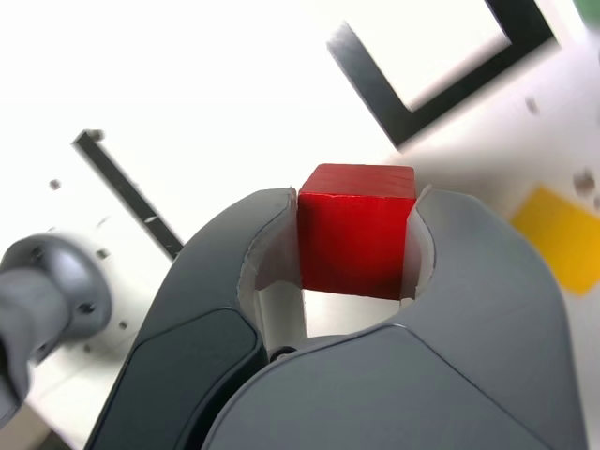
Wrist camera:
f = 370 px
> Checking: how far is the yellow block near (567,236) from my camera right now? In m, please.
0.222
